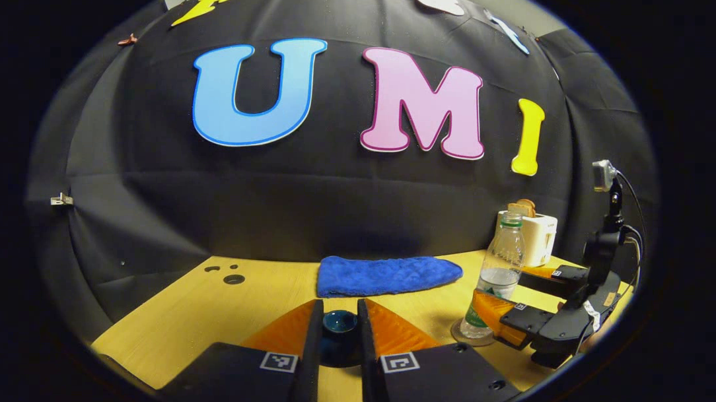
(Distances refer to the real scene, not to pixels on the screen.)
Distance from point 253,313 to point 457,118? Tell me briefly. The distance from point 457,118 to point 253,313 is 66.9 centimetres.
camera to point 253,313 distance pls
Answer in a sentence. The estimated depth of point 253,313 from the camera is 28.9 centimetres.
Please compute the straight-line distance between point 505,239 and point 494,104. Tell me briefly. From point 505,239 to point 494,104 it is 50.1 centimetres.
